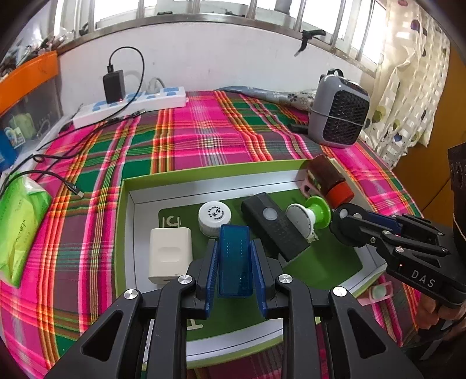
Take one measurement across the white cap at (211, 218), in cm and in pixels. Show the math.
Real size: about 3.0 cm
Endpoints: (201, 231), (224, 203)
Apparent size = sqrt((224 - 201)^2 + (231 - 203)^2) = 36 px
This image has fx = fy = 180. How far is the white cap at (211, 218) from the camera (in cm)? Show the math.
Depth = focal length * real size / apparent size = 180 * 3.0 / 36 = 15.0 cm
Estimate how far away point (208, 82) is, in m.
0.395
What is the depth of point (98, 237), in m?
0.132
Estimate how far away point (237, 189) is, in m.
0.186
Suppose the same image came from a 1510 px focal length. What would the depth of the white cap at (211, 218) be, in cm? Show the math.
Depth = focal length * real size / apparent size = 1510 * 3.0 / 36 = 125.8 cm
